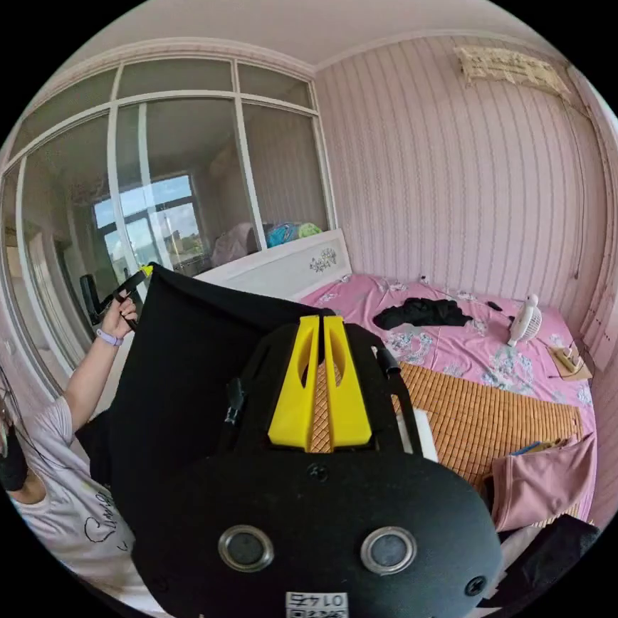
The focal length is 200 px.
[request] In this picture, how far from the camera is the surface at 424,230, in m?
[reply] 1.647 meters
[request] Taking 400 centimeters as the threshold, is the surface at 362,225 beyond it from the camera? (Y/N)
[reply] N
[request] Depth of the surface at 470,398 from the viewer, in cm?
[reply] 74.6 centimeters
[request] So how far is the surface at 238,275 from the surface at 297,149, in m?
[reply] 1.621 meters
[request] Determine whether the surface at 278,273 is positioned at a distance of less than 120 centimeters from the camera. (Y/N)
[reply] N
